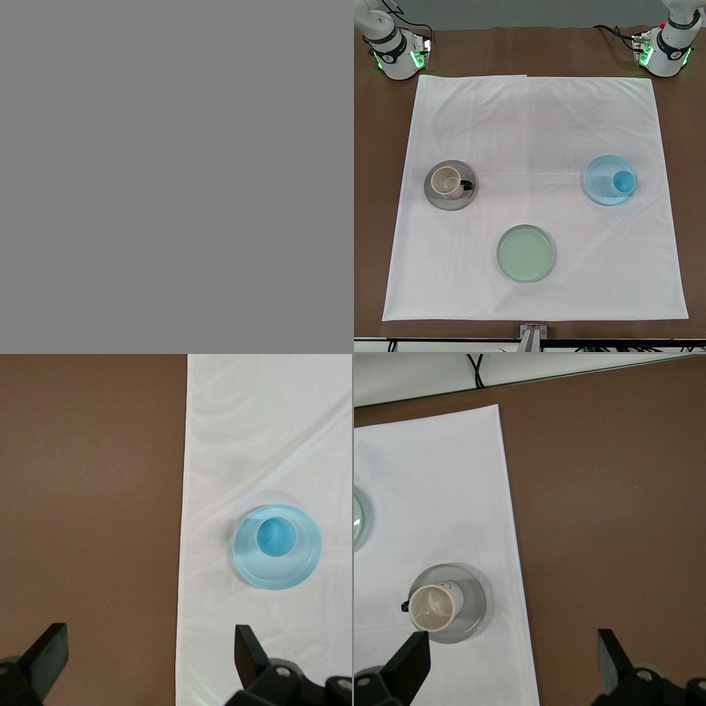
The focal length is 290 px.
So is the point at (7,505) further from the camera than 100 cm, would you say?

Nope.

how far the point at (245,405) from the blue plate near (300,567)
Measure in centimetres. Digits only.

36.1

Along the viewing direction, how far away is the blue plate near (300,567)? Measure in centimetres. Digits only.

61.9

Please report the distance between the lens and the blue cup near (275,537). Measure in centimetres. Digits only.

60.0

